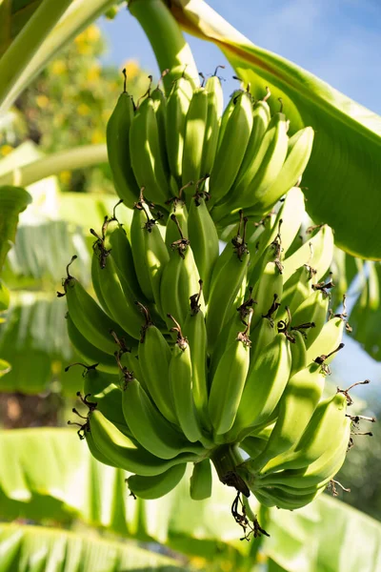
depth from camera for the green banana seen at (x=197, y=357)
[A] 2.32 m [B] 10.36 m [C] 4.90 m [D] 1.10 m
[D]
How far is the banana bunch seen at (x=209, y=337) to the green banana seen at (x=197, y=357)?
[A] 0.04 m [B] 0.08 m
[B]
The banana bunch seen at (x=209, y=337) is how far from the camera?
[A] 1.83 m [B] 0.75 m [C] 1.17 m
[C]
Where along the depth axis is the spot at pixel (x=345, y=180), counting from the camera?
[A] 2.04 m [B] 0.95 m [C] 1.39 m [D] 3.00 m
[C]
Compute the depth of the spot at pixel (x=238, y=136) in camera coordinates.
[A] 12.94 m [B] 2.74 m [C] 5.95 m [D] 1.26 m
[D]
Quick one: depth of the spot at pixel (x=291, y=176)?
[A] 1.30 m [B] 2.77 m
[A]
